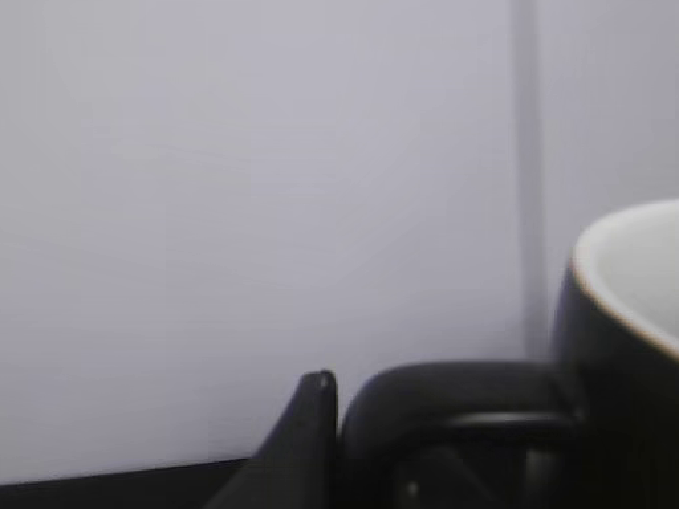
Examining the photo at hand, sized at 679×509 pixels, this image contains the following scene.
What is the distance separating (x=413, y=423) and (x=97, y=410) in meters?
0.331

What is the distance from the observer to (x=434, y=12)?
32.2 cm

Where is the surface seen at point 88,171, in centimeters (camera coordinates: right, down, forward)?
(-12.8, -4.2, 33.4)

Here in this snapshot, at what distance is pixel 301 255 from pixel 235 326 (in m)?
0.055

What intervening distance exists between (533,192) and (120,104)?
21.9cm

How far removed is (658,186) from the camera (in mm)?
351

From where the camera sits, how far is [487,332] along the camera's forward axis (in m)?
0.371

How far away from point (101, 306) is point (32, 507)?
0.112 meters

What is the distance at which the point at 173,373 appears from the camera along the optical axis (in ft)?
1.203

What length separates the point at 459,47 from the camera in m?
0.327

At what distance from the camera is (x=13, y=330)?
0.353 meters

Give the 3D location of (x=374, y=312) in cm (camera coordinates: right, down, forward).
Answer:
(2.0, 3.2, 36.4)

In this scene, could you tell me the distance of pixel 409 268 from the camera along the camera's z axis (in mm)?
358

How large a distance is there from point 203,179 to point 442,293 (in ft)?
0.471

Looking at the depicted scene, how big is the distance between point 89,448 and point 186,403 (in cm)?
6.1

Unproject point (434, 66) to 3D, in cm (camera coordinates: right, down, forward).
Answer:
(4.8, -9.5, 32.9)

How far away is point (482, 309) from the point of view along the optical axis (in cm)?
36.7

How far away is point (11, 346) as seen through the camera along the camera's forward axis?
0.356 metres
